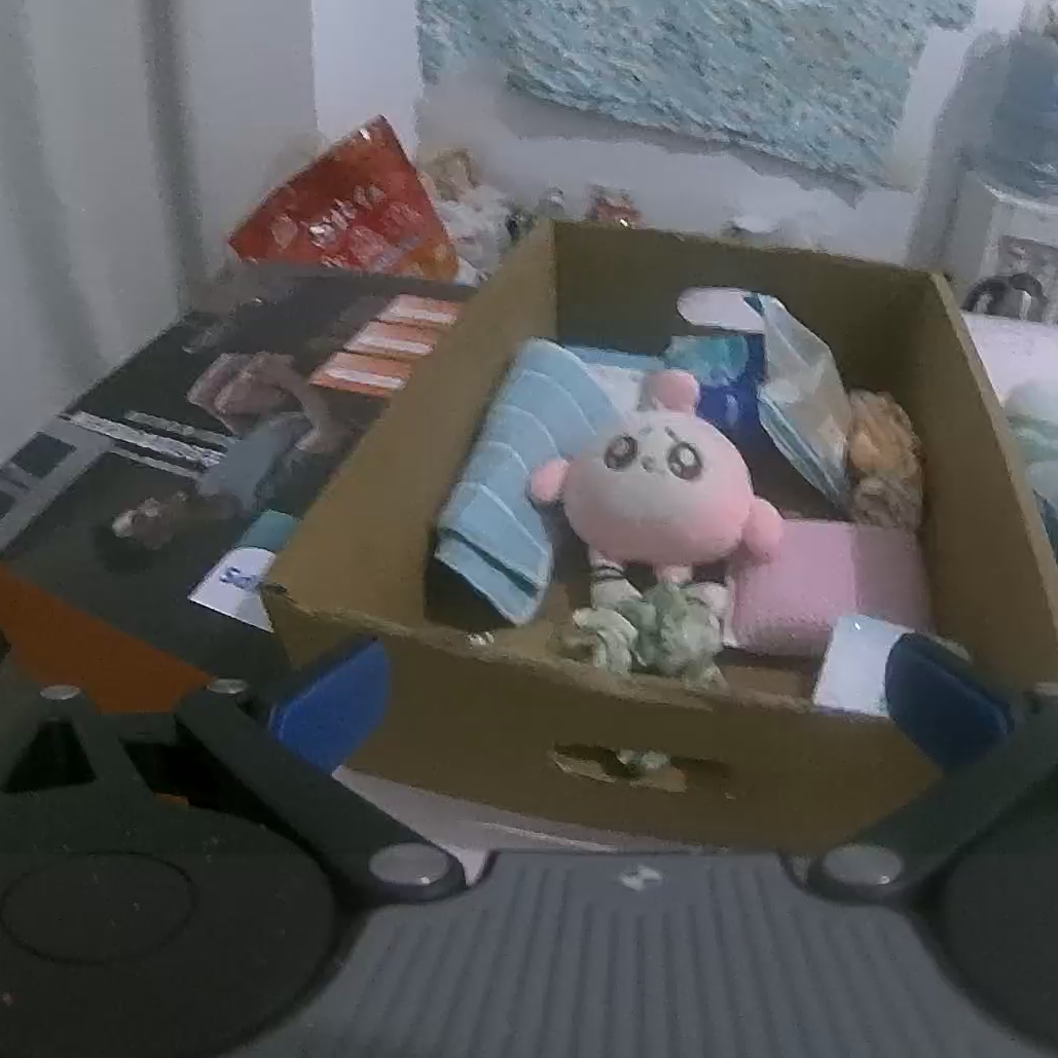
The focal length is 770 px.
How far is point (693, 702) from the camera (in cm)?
22.4
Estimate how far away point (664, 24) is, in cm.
157.5
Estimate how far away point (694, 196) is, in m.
1.835
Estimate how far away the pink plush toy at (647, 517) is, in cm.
38.7
